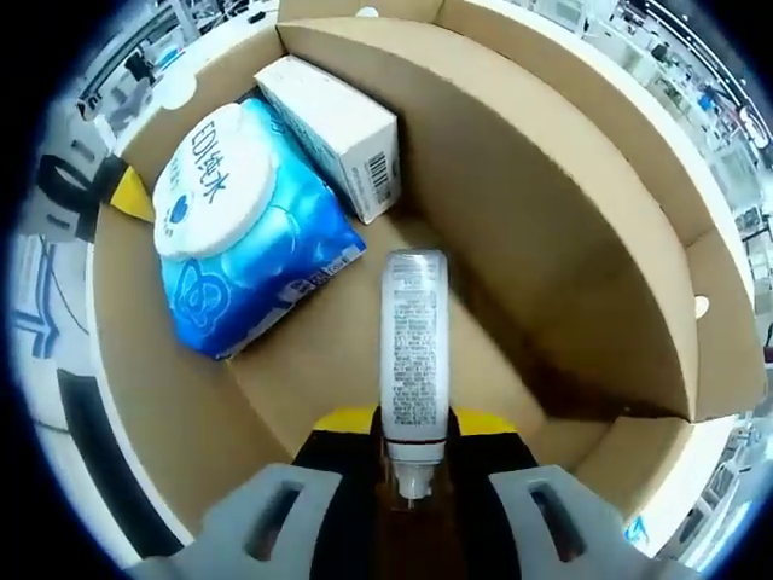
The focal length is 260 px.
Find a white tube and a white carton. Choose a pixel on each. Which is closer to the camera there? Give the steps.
White tube: at (414, 283), depth ~ 10.3 cm
White carton: at (342, 127), depth ~ 7.7 cm
Depths: 7.7 < 10.3
Closer: white carton
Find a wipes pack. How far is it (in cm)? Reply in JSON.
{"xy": [254, 232], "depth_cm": 8.1}
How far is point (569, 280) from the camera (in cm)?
6.7
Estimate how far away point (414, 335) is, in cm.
10.0
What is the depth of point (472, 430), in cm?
8.2
